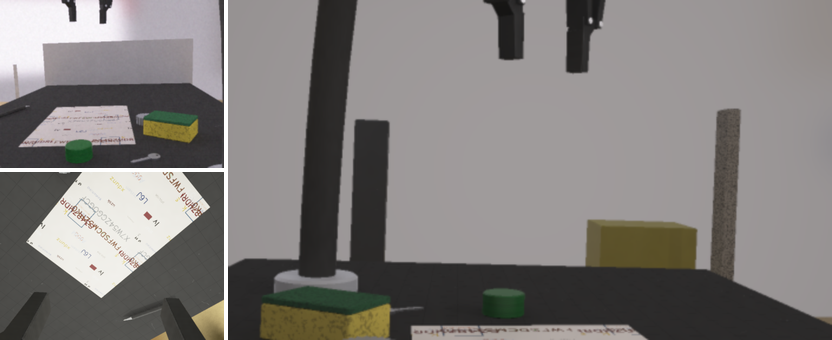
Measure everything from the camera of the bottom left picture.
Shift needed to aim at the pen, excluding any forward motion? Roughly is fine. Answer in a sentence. To point right at the pen, I need to shift 9 cm to the right and 23 cm down.
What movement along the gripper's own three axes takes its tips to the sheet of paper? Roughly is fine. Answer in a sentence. To bring the fingertips to the sheet of paper, the gripper must move 2 cm to the right, 1 cm up and 23 cm forward.
